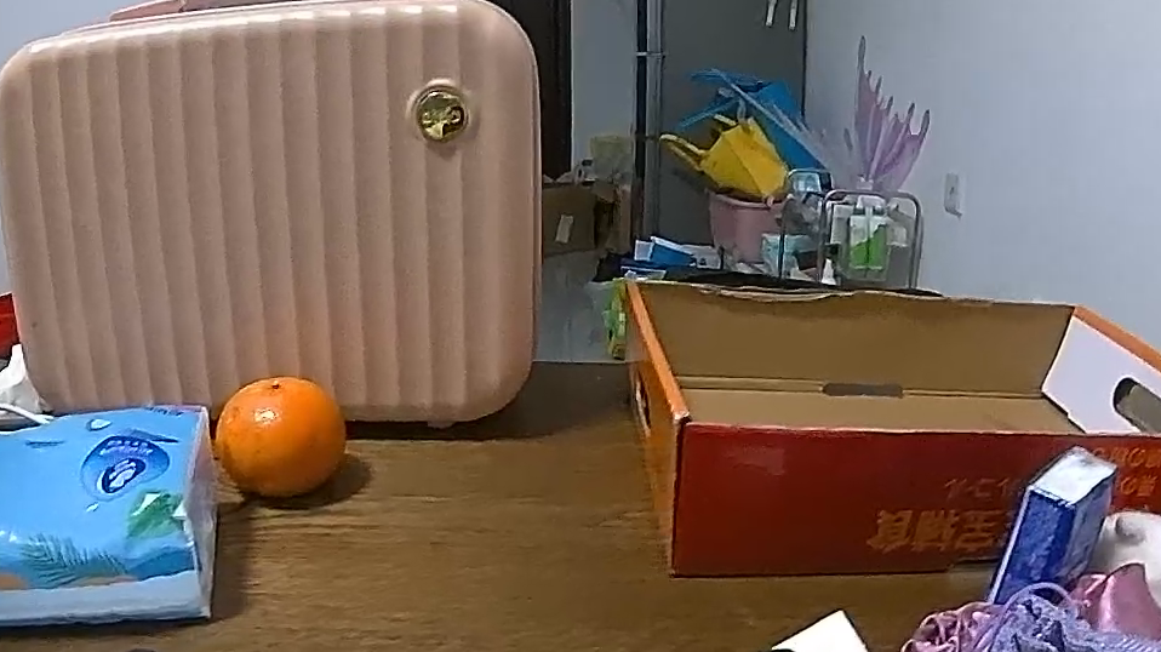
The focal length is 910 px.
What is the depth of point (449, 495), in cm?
44.6
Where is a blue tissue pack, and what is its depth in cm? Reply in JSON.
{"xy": [92, 513], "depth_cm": 32.8}
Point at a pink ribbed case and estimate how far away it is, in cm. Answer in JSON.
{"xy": [227, 195], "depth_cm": 45.2}
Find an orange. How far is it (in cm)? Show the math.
Pixel: (281, 430)
Opposite edges: (279, 377), (279, 497)
Size in the image = 497 - 377 = 120 px
Actual size: about 5.9 cm
Depth = focal length * actual size / size in the image = 910 * 5.9 / 120 = 44.7 cm
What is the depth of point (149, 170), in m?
0.447
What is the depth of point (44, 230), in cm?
46.2
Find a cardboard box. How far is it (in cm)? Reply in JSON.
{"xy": [813, 430], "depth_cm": 33.9}
